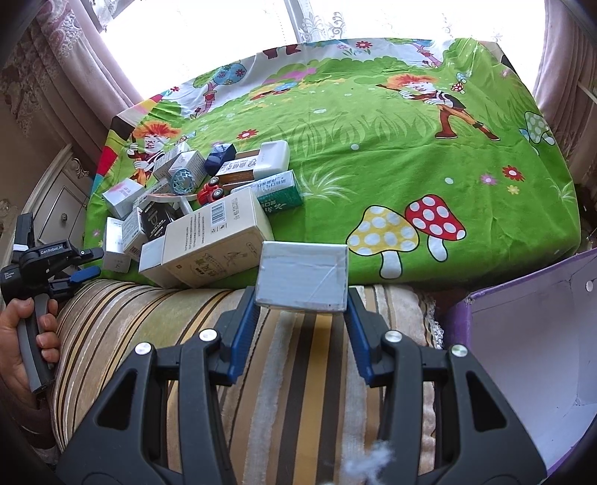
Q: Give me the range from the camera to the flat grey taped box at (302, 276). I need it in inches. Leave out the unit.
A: 4.0
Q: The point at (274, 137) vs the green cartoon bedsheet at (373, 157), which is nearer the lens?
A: green cartoon bedsheet at (373, 157)
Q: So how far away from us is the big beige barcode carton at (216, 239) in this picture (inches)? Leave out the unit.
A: 6.7
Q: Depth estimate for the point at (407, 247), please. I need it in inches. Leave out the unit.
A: 7.2
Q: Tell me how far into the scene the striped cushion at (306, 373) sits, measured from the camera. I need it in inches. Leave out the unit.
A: 3.9
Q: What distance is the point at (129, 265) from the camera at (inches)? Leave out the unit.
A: 9.9
